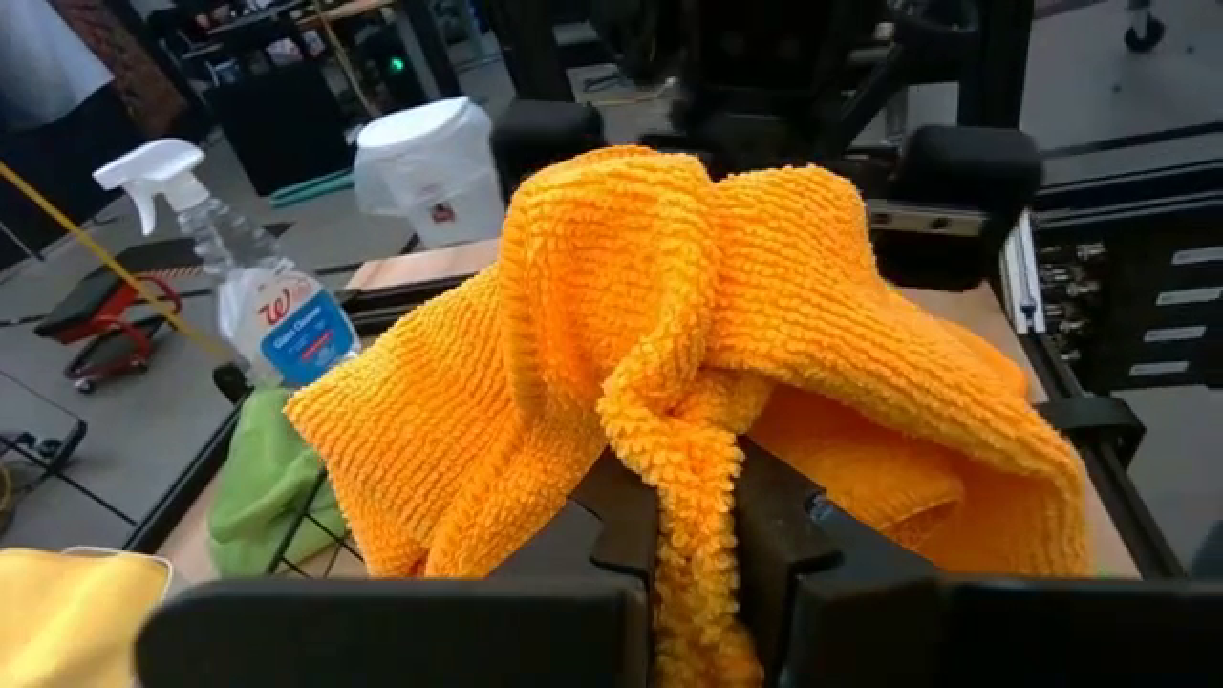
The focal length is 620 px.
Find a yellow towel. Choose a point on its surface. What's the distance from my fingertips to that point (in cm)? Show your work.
Where the fingertips would meet: at (673, 457), depth ~ 11.0 cm
Yellow towel: at (681, 318), depth ~ 8.4 cm
Ahead = object depth - fingertip depth = 8.4 - 11.0 = -2.6 cm
Right of the fingertips ~ -0.1 cm
Down from the fingertips ~ -2.3 cm
Distance = sqrt(ahead**2 + right**2 + down**2) = sqrt((-2.6)**2 + (-0.1)**2 + (-2.3)**2) = 3.5 cm
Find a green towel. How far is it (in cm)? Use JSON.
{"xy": [270, 474], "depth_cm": 49.0}
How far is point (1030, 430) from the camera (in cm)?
9.0
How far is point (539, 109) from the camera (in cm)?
23.3
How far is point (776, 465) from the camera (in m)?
0.084
